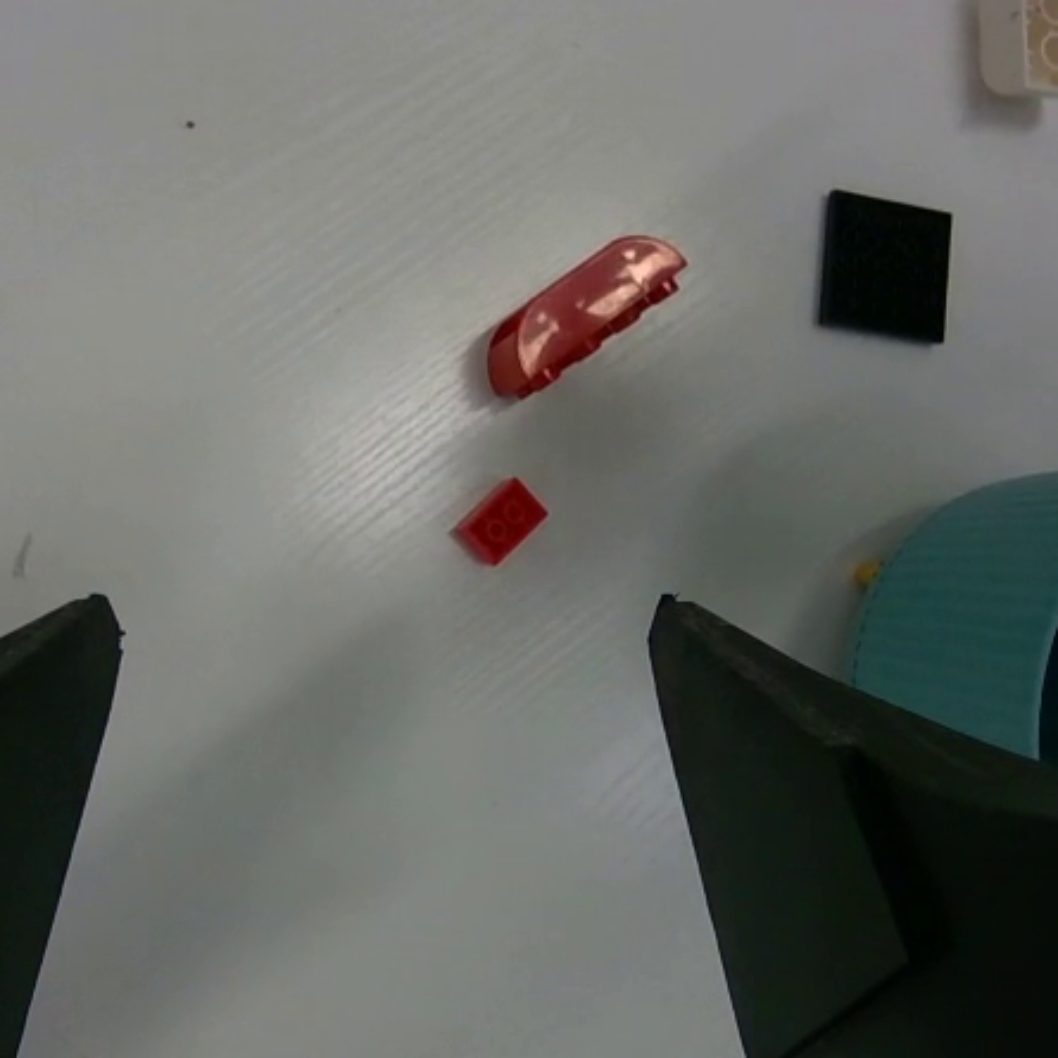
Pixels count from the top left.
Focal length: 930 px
Input: What's your best estimate of how long the small red brick @ (x=502, y=519) is?
Output: approximately 0.027 meters
Input: What's the minimum gripper opening that fits around the small red brick @ (x=502, y=519)?
Output: approximately 0.018 meters
Input: how far apart the curved red brick @ (x=586, y=315) and the tan brick @ (x=1037, y=27)
Output: approximately 0.206 meters
Input: Which is closest to the camera between the tan brick @ (x=1037, y=27) and the curved red brick @ (x=586, y=315)?
Output: the curved red brick
